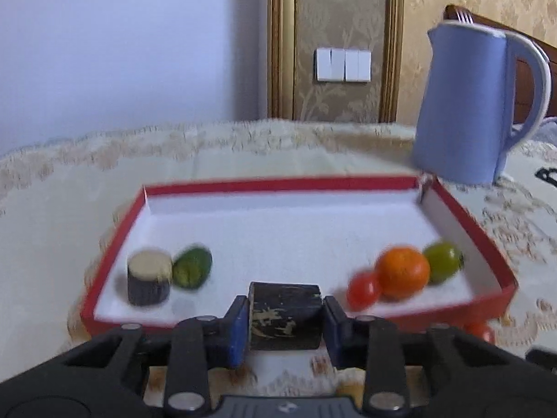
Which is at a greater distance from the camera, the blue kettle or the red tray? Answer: blue kettle
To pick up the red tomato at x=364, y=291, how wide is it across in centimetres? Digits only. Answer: 2.5
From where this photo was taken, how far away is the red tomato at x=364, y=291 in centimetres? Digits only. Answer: 23.7
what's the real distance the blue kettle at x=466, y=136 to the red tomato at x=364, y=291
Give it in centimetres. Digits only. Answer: 31.5
